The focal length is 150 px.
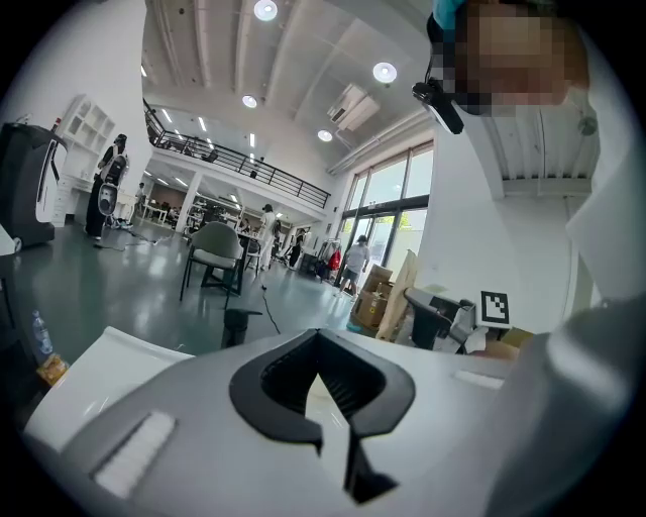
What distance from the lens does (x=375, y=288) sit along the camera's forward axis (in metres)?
2.53

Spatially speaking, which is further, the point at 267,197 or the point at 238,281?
the point at 267,197

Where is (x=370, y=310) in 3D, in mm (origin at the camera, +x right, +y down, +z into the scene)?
(800, 848, 2151)

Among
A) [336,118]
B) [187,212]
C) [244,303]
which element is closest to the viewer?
[244,303]

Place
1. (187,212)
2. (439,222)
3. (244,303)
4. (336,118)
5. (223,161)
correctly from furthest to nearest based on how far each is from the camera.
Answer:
(223,161) → (187,212) → (336,118) → (439,222) → (244,303)

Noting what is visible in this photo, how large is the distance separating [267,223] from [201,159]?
459.0cm

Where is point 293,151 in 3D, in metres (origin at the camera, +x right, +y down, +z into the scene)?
(-1.076, -4.492, 5.889)

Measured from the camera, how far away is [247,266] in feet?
10.28

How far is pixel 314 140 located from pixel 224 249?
6.96 m

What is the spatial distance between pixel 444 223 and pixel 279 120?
7.20m

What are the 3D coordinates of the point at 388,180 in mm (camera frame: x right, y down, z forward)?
(2159, -2287, 4171)

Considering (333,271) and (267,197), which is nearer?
(333,271)

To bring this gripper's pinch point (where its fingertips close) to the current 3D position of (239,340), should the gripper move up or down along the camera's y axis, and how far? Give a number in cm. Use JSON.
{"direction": "down", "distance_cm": 9.9}

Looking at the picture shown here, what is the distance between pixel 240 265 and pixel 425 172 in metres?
4.39

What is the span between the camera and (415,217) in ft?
10.13

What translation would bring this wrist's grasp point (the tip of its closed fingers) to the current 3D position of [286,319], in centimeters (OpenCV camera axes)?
(-36.8, 68.7, 151.9)

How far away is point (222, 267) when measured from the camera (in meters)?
1.33

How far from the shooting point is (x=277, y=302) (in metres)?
2.03

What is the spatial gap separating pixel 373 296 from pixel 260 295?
1.70m

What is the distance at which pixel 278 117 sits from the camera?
5129 millimetres

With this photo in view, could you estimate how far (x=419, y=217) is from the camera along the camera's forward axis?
2.99 metres

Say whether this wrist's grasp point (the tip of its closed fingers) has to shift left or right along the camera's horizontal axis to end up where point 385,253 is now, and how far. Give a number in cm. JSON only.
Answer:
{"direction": "right", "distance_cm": 163.0}

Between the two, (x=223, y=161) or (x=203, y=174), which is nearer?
(x=203, y=174)

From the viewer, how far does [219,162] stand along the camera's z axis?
16.838 ft

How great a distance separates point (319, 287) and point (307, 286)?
17.54 inches

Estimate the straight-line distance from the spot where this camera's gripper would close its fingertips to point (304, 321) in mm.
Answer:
1791

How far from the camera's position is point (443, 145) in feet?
7.53
